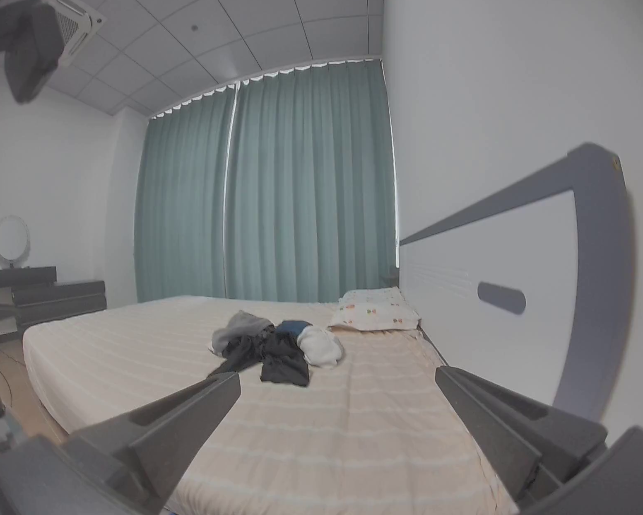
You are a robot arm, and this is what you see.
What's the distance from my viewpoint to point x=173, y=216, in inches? 90.2 in
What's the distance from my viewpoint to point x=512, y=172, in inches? 9.9 in
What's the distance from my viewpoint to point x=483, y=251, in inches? 14.4 in
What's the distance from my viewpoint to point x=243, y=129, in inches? 82.8 in
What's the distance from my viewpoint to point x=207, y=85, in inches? 82.7 in
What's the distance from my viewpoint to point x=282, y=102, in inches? 79.5 in
